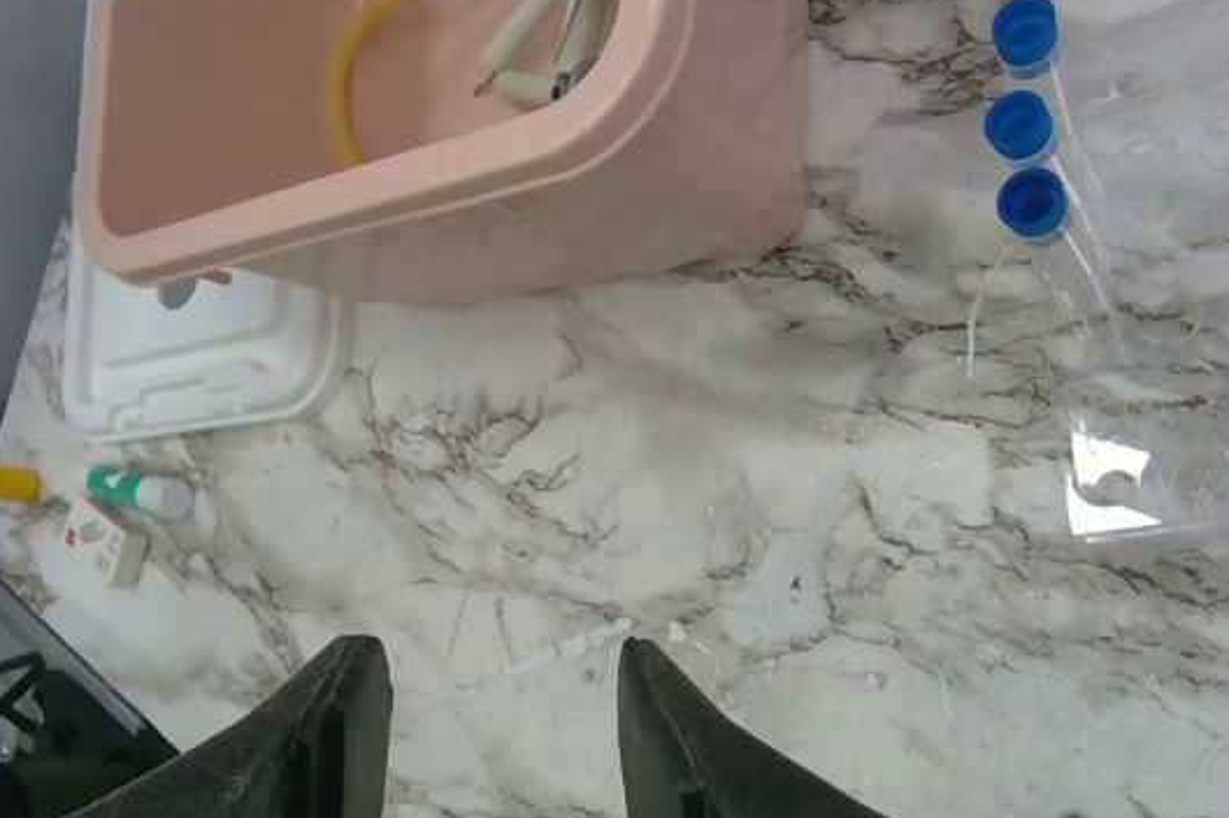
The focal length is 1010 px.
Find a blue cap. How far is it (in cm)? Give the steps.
Pixel: (1018, 128)
Edge pixels: (996, 102), (1049, 154)
Apparent size = sqrt((1049 - 996)^2 + (154 - 102)^2) = 74 px
Actual size ≈ 1.6 cm
Depth = focal length * actual size / apparent size = 1010 * 1.6 / 74 = 21.8 cm
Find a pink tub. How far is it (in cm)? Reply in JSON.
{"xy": [642, 189], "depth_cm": 26.1}
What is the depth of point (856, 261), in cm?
32.2
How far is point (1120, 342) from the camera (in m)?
0.276
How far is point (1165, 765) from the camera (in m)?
0.263
